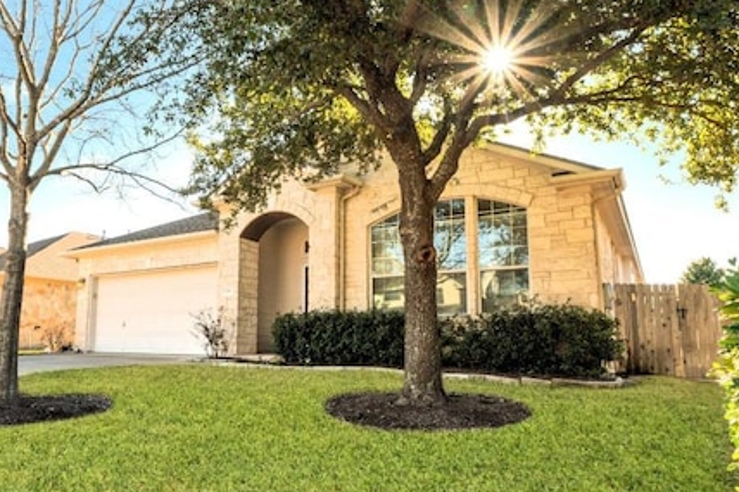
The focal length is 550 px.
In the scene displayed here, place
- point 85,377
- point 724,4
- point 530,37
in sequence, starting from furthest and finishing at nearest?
point 85,377 → point 530,37 → point 724,4

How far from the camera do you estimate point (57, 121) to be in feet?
24.0

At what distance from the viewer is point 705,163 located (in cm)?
1072

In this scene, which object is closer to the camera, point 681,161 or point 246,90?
point 246,90

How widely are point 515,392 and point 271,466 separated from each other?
4.41 metres

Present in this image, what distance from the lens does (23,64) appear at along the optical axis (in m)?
7.28

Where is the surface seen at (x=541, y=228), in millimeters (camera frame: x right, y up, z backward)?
(3321, 323, -11527)

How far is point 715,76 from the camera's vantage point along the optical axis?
23.6 feet

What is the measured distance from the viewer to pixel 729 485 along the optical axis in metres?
4.48

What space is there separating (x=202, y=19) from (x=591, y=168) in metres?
7.50

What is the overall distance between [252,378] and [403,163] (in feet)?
14.8

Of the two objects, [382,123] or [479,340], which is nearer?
[382,123]

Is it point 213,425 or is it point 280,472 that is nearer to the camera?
point 280,472

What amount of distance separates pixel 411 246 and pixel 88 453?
13.9 ft

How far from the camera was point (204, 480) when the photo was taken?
14.1 ft

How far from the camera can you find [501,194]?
39.2 feet

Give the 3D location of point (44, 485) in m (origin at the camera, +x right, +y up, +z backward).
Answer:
(-2.64, -1.95, -4.14)

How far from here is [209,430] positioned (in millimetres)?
5613

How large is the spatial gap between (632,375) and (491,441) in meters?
7.25

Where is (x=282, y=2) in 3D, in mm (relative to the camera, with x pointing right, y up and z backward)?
(-835, 2275, -5213)

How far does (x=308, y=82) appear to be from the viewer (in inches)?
227

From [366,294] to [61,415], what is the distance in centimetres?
754

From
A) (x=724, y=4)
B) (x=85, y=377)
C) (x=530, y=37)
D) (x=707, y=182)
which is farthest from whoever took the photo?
(x=707, y=182)
